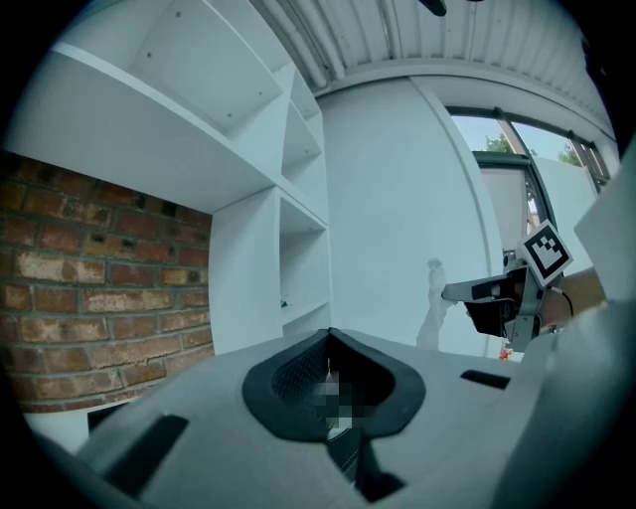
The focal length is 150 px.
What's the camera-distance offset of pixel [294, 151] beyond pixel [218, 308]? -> Approximately 9.3 inches
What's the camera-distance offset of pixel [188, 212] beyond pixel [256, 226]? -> Approximately 2.6 inches
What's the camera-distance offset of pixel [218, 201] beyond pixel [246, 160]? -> Approximately 4.0 inches
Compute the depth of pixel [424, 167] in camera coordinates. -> Approximately 27.1 inches
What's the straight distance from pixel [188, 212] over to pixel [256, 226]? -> Approximately 10.9 inches
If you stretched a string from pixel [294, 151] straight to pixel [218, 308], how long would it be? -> Approximately 23.8 inches
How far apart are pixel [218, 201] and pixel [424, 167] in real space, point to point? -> Approximately 38.9 inches
